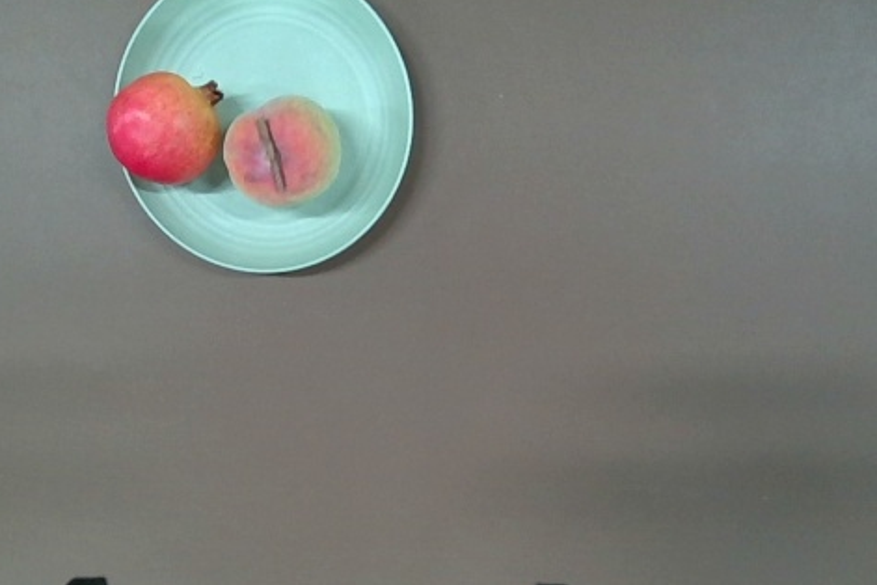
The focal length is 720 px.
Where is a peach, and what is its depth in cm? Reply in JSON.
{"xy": [282, 149], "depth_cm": 48.5}
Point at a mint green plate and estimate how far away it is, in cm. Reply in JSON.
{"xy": [269, 28], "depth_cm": 54.4}
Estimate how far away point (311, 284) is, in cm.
57.9
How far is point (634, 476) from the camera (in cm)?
58.1
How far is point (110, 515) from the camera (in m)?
0.632
